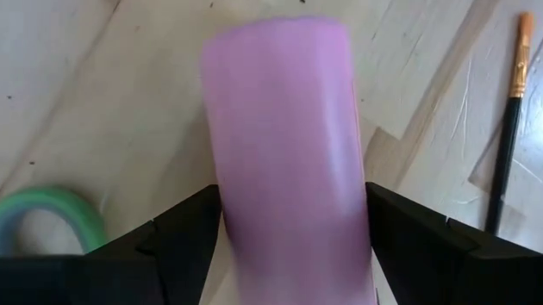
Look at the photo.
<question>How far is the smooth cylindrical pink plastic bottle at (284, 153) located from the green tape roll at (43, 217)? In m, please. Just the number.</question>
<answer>0.106</answer>
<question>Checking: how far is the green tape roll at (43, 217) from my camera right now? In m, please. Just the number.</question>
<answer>0.114</answer>
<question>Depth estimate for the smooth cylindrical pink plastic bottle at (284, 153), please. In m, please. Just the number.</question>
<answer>0.085</answer>
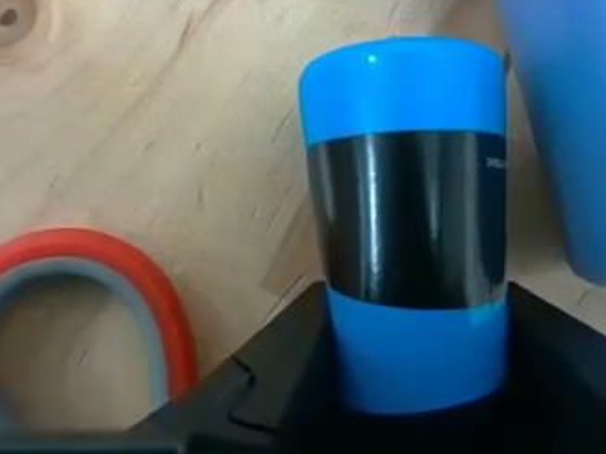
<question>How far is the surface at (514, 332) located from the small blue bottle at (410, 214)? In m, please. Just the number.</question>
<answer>0.026</answer>
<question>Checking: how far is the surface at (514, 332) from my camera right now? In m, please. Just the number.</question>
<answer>0.086</answer>
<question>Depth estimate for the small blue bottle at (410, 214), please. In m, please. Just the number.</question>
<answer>0.076</answer>
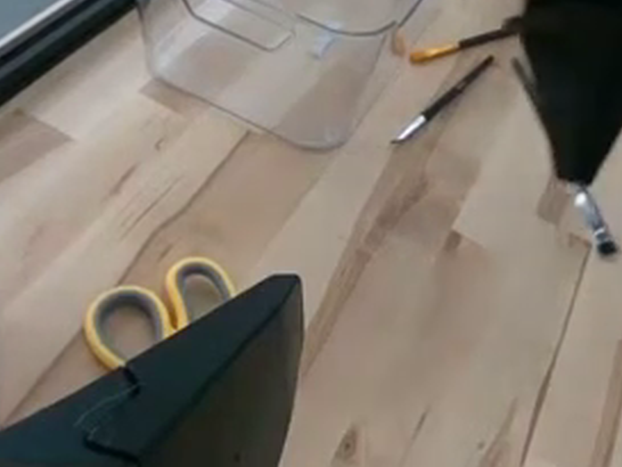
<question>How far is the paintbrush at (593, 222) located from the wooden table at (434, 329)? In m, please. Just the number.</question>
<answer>0.148</answer>
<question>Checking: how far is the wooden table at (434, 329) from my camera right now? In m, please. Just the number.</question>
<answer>0.412</answer>
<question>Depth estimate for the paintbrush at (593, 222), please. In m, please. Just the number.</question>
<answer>0.475</answer>
